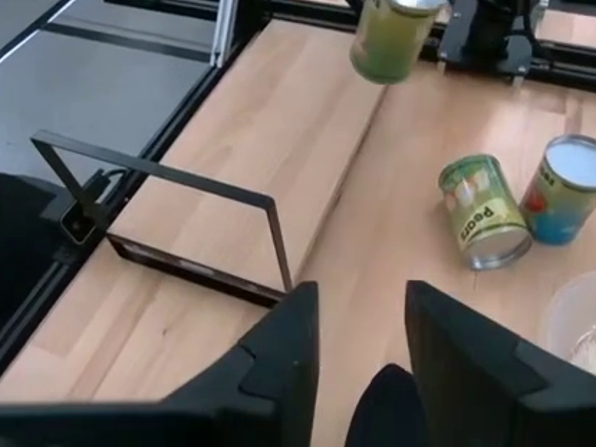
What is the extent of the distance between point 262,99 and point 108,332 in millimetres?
315

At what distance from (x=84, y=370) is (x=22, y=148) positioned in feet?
5.39

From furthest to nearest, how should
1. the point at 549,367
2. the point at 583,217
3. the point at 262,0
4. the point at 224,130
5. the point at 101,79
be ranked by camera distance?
1. the point at 101,79
2. the point at 262,0
3. the point at 224,130
4. the point at 583,217
5. the point at 549,367

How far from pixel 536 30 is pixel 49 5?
2.47m

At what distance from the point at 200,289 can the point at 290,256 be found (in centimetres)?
10.6

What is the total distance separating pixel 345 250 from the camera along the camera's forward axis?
0.49 metres

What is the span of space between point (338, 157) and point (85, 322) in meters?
0.31

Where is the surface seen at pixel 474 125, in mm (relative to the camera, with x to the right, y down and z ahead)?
(228, -126, 589)

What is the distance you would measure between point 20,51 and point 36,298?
213.7cm

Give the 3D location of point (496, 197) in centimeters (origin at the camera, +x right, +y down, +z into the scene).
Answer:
(19.0, -2.5, 43.5)

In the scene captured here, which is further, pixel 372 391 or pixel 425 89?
pixel 425 89

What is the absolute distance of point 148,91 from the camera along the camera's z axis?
1.94 meters

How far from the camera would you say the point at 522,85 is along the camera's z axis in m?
0.63

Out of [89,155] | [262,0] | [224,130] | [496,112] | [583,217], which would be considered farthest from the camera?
[262,0]

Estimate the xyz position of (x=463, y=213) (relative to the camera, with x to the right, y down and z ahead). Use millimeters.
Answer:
(160, -10, 441)

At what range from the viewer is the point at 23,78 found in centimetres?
205.1

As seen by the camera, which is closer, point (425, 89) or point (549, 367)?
point (549, 367)

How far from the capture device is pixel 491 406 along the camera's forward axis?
0.06 meters

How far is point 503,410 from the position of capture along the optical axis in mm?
60

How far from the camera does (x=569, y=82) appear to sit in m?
0.62

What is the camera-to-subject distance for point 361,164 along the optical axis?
56.2 centimetres

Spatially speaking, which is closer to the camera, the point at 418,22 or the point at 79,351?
the point at 418,22

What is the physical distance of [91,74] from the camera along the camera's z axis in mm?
2034
